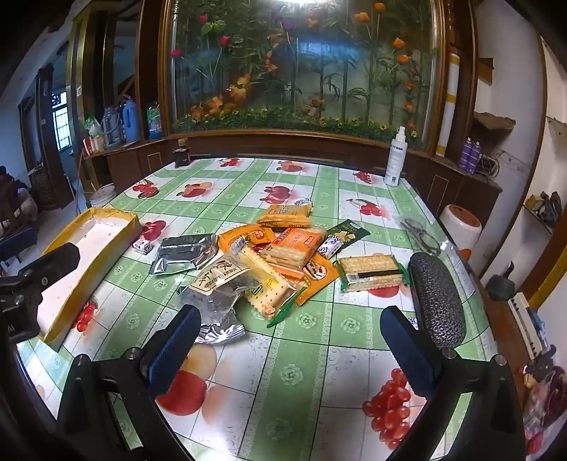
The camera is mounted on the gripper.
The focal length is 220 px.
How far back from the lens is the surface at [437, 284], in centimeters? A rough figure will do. 22cm
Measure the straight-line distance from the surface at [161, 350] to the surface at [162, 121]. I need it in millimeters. 1648mm
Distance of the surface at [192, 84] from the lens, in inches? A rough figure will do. 42in
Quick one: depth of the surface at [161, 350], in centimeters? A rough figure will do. 7cm
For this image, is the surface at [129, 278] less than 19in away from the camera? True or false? True
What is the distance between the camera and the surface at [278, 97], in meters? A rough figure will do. 1.10m
